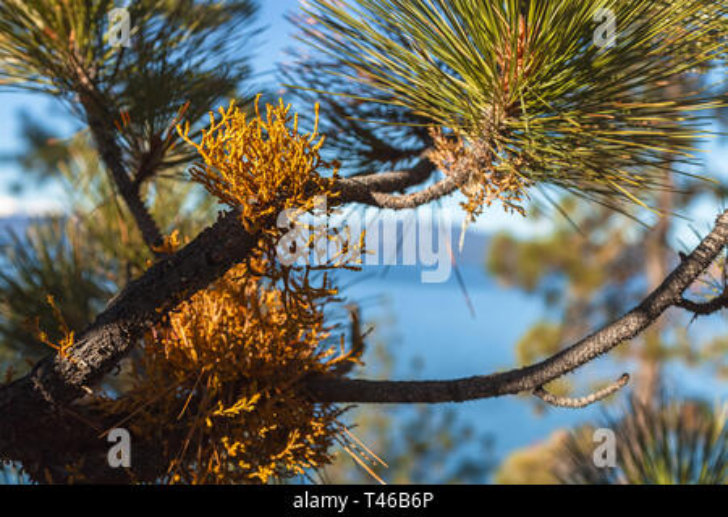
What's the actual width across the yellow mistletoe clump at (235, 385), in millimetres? 190 millimetres
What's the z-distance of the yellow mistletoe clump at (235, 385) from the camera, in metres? 0.663 metres
